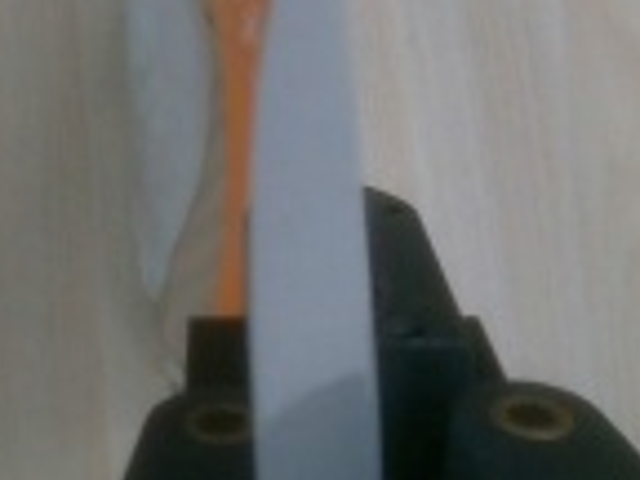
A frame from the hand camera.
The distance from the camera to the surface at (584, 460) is 2.8 in.
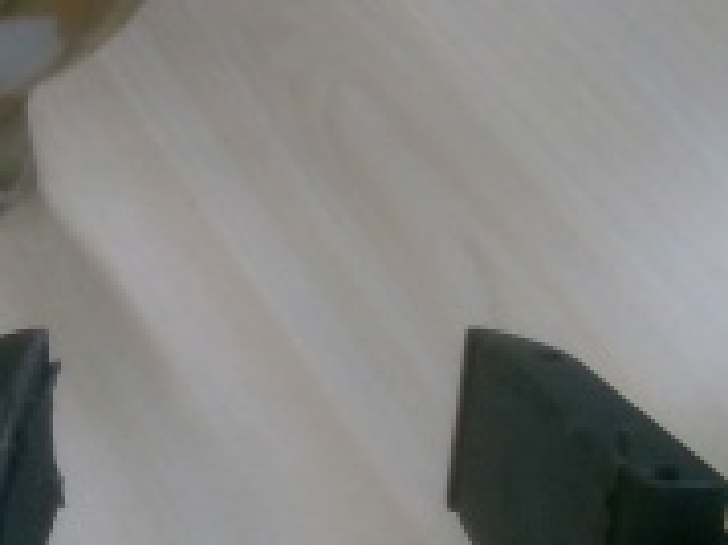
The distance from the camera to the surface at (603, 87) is 13.2 in.
